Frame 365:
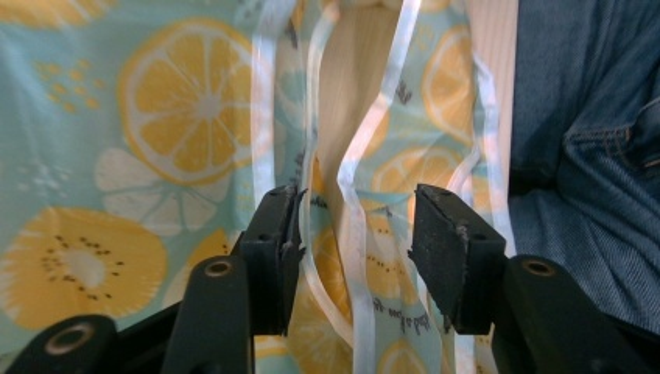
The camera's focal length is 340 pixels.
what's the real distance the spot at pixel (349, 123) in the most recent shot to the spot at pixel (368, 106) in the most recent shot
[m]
0.014
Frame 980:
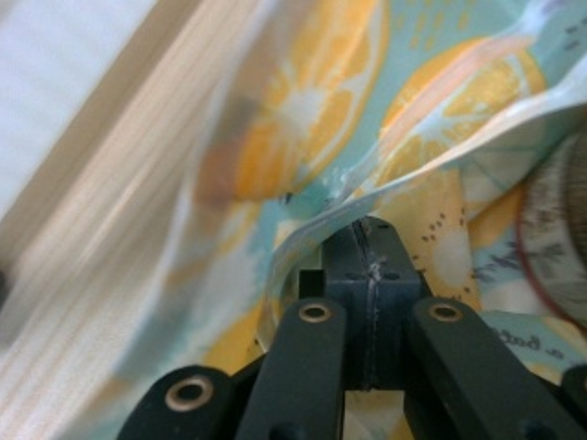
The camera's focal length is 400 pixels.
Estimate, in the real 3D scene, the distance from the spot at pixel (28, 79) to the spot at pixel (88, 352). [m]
0.091
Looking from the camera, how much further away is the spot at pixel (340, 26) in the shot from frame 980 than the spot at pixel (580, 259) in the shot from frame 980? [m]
0.061
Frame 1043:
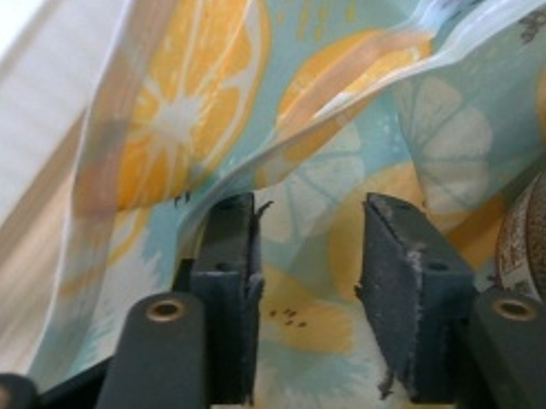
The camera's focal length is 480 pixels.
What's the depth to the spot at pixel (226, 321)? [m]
0.073
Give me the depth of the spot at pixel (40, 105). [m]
0.132
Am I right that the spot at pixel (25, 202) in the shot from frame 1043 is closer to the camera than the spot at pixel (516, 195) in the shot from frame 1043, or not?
No
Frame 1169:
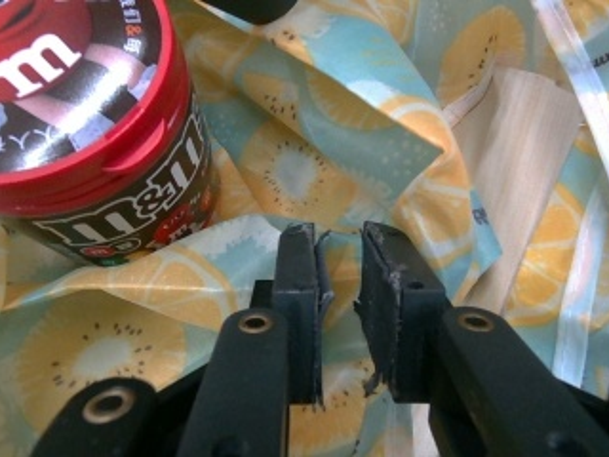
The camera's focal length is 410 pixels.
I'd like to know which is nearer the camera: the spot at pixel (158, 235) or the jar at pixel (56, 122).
jar at pixel (56, 122)
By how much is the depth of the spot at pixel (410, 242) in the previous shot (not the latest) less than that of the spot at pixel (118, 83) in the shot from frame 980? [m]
0.084
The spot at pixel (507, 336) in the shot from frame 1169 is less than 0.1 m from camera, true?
Yes
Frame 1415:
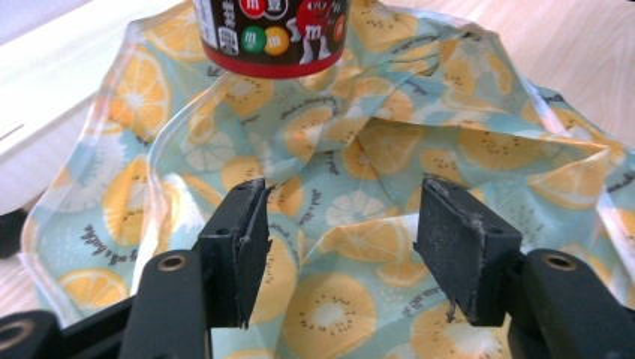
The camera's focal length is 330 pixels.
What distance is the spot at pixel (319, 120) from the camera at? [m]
0.185
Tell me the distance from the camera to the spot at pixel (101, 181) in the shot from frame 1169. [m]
0.088
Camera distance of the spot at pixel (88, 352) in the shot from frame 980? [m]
0.144
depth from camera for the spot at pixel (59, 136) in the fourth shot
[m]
0.081
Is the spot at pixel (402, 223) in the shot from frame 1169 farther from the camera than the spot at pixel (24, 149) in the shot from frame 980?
No
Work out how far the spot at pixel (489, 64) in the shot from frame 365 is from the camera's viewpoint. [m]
0.182
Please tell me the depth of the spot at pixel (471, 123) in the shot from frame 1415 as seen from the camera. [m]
0.163
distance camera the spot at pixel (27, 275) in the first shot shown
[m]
0.105
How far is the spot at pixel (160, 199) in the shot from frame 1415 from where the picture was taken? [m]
0.141
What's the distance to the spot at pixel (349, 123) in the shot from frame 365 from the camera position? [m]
0.184
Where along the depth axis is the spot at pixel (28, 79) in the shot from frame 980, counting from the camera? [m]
0.103
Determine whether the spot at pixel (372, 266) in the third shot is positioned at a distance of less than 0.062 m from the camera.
No
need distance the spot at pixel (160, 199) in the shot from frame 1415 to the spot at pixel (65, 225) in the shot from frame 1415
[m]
0.042
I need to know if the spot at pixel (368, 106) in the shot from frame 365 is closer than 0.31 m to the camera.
Yes
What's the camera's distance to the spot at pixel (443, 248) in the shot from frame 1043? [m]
0.078
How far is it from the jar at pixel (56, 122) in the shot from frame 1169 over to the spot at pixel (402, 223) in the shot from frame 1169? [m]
0.074
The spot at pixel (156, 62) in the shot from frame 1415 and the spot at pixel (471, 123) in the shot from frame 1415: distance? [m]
0.155
